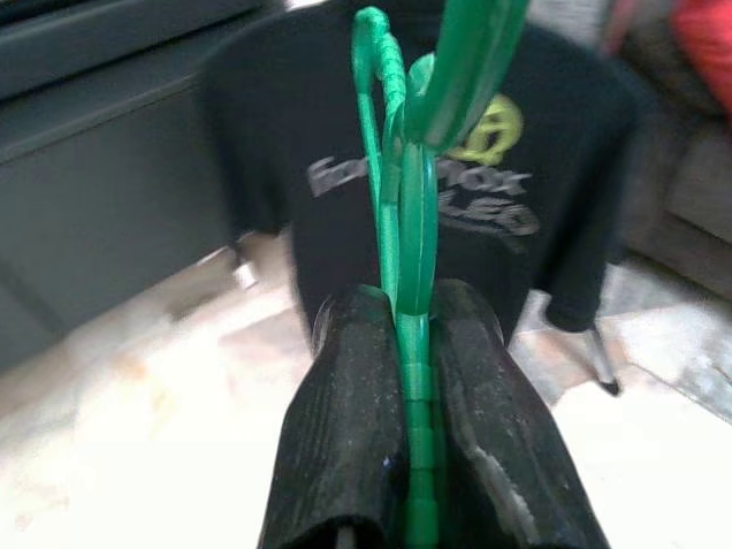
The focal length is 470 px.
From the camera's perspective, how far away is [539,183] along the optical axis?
0.400 m

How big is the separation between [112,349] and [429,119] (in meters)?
1.209

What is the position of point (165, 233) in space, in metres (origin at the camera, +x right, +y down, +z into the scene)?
(-0.358, -0.074, 0.844)

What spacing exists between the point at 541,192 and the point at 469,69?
0.373m

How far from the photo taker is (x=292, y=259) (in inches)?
21.27

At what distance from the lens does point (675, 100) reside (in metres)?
0.810

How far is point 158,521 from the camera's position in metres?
0.845

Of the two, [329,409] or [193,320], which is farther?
[193,320]

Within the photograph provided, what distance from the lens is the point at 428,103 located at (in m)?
0.069

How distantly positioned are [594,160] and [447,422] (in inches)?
14.52

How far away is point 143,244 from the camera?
832mm

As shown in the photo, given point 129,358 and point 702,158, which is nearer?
point 702,158

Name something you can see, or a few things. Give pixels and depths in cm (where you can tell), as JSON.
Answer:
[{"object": "shirt", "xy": [504, 195], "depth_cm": 42.0}, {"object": "green hanger", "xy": [398, 205]}]

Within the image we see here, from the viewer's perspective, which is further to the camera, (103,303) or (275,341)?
(275,341)

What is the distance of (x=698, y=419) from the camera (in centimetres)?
84.9

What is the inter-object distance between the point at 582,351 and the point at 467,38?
1.013m

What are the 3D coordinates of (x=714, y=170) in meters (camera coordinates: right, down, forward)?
(0.590, -0.176, 0.792)

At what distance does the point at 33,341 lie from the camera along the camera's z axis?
0.814m
